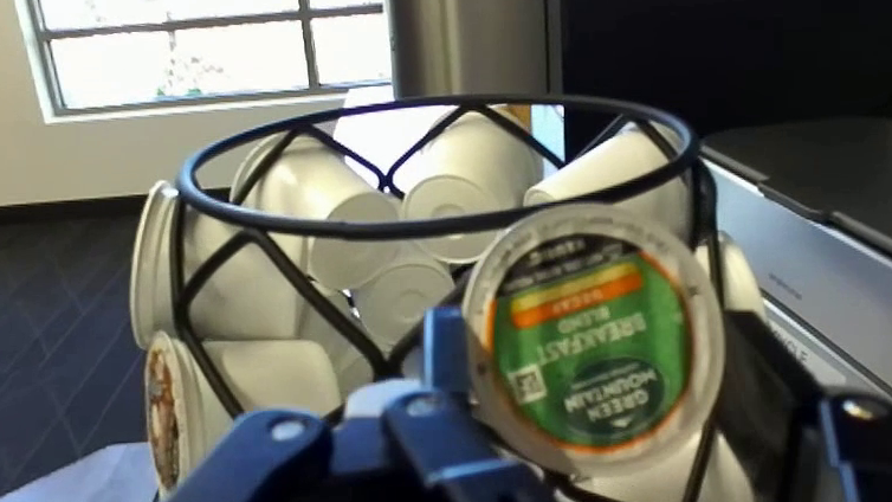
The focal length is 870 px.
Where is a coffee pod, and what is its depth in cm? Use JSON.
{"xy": [594, 320], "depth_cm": 16.0}
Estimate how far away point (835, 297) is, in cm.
32.1
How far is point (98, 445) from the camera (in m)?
2.314
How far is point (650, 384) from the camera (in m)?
0.158
